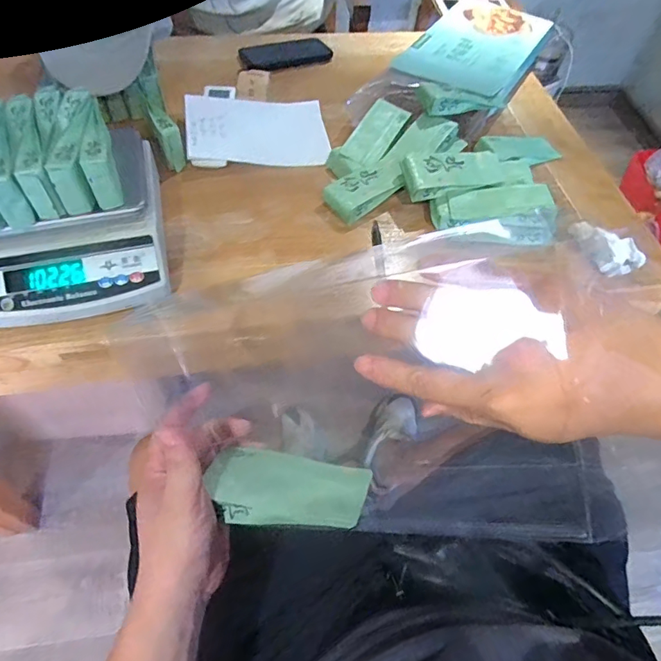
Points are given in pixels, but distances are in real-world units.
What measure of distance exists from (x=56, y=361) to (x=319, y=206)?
1.226 feet

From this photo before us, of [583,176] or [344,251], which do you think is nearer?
[344,251]

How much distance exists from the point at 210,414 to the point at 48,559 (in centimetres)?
43.9

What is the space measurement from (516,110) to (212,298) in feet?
2.26

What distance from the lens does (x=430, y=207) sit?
0.64m

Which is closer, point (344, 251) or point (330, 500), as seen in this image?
point (330, 500)

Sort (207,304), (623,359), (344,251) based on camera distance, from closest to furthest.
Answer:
(623,359), (207,304), (344,251)

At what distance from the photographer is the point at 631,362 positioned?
0.774ft

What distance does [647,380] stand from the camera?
0.23 metres

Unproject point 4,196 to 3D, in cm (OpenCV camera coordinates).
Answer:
(-31.8, -13.1, 46.9)

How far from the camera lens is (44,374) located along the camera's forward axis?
533mm

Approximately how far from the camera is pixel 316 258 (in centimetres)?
60.1

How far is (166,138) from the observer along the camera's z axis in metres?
0.65

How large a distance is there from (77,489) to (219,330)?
0.77m

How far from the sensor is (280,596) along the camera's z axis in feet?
1.53

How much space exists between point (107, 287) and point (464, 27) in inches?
31.77

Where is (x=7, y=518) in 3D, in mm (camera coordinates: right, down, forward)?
(-615, 357, 912)

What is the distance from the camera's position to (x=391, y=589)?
0.46 m

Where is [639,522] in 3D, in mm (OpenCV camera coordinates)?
(767, 477, 1190)

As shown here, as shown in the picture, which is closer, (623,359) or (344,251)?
(623,359)

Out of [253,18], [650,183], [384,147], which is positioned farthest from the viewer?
[650,183]

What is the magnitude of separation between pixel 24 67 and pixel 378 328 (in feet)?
2.65

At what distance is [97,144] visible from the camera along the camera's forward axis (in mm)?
496
